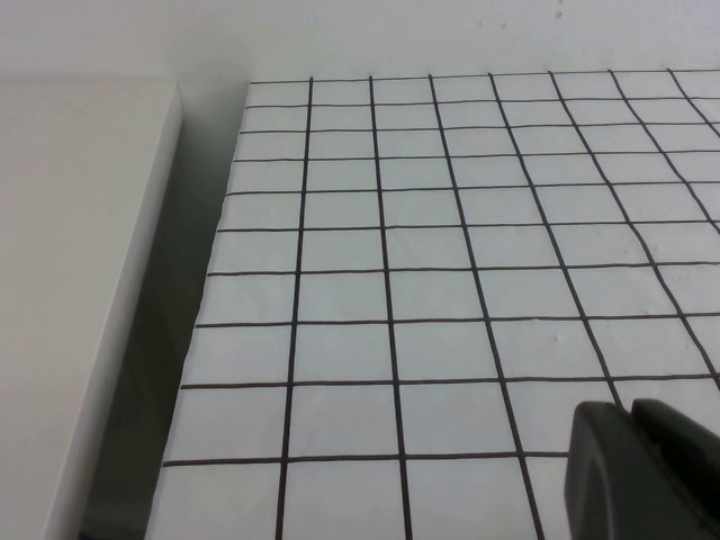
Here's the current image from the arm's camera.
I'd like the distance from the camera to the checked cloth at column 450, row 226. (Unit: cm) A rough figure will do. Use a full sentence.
Judging by eye, the checked cloth at column 450, row 226 is 42 centimeters from the camera.

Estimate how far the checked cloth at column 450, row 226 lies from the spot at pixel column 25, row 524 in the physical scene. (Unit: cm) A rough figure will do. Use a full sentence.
Measured point to point, the spot at pixel column 25, row 524 and the checked cloth at column 450, row 226 are 27 centimeters apart.

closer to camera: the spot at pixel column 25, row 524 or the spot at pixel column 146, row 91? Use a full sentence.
Of the spot at pixel column 25, row 524 and the spot at pixel column 146, row 91, the lower depth value goes to the spot at pixel column 25, row 524.

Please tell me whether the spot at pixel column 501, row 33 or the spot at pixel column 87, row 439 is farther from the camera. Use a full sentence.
Between the spot at pixel column 501, row 33 and the spot at pixel column 87, row 439, the more distant from the lens is the spot at pixel column 501, row 33.

